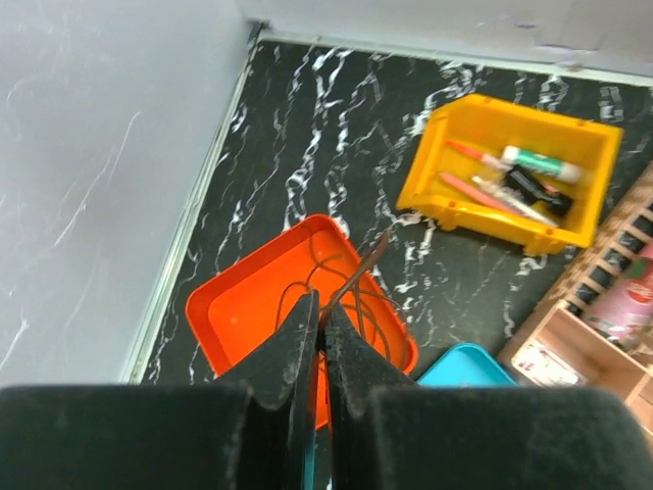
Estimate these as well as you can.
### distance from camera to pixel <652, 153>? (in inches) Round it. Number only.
18

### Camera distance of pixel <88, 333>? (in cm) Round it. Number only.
47

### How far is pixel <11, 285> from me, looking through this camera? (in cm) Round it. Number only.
37

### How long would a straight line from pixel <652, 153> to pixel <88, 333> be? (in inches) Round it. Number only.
25

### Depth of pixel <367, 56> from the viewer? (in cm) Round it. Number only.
56

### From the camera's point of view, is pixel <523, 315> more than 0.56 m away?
No

